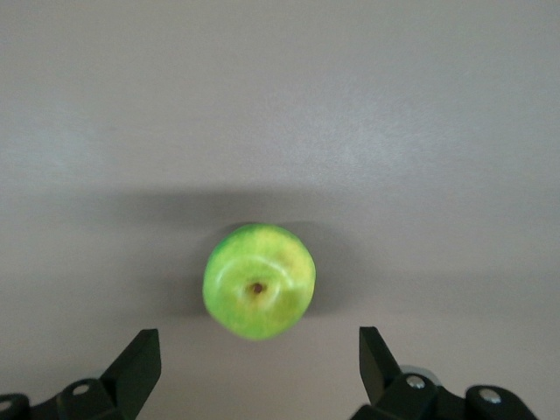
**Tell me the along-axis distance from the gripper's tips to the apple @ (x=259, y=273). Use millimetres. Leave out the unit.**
62

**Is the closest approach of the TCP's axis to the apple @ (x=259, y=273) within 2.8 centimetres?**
yes

